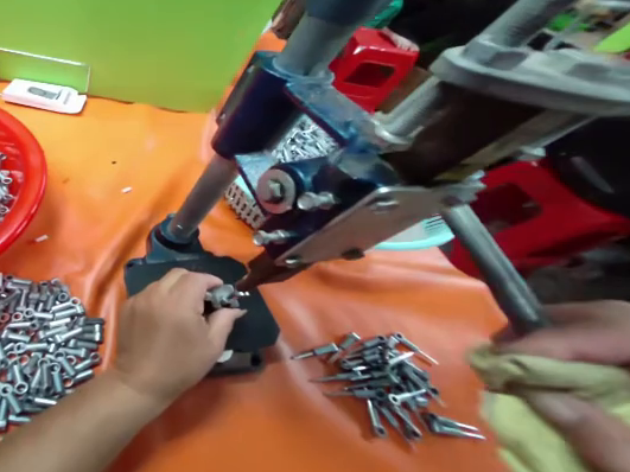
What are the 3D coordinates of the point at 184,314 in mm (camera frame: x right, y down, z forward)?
(-91, 81, 283)

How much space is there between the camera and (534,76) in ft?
0.409

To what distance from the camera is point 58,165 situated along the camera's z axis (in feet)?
1.275

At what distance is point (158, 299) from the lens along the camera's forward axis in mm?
282

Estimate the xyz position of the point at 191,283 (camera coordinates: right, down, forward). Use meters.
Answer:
(-0.091, 0.054, 0.301)

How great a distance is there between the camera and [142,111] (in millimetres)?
534

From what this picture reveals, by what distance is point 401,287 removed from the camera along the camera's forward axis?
1.813ft

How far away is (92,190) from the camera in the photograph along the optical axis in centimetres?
39.7

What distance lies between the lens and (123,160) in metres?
0.454

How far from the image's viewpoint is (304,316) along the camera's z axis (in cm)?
46.1

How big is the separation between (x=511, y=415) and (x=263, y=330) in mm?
188

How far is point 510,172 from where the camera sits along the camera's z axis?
1.563m

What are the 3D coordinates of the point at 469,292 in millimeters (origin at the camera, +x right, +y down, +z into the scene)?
(164, 84, 602)
